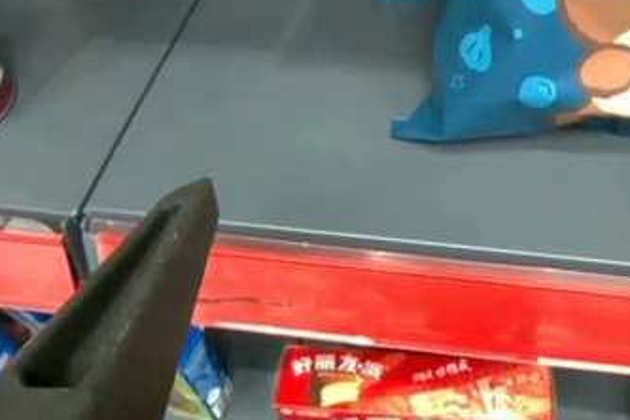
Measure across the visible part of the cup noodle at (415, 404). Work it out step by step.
Physical span ≈ 23.7 cm
Edge pixels: (276, 395), (554, 414)
Span in the image = √((554 − 276)² + (414 − 395)²) = 279 px
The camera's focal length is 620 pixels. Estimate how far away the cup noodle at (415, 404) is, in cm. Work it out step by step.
Depth = focal length × physical span / span in the image = 620 × 23.7 / 279 = 52.7 cm
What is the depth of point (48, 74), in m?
0.325
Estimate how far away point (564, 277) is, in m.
0.248
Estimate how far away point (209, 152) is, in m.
0.289
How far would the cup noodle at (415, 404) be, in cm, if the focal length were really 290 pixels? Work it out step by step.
Depth = focal length × physical span / span in the image = 290 × 23.7 / 279 = 24.6 cm
